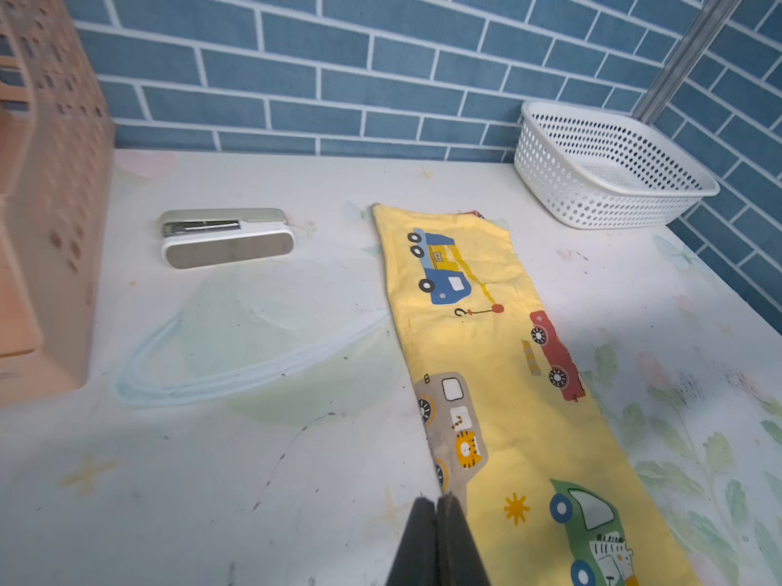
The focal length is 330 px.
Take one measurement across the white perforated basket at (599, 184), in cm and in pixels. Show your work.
Physical span ~ 34.4 cm
Edges: (515, 155), (717, 193)
Span in pixels = sqrt((717 - 515)**2 + (193 - 155)**2) = 206 px
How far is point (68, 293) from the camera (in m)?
0.223
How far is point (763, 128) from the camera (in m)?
0.544
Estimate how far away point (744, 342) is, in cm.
47.6
